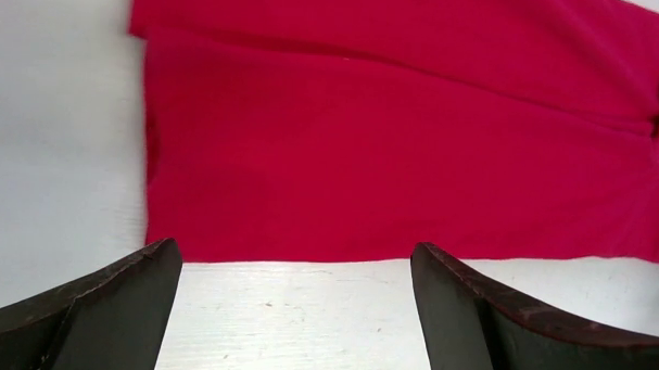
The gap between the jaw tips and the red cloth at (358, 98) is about 13.0 cm.
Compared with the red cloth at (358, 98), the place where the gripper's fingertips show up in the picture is lower.
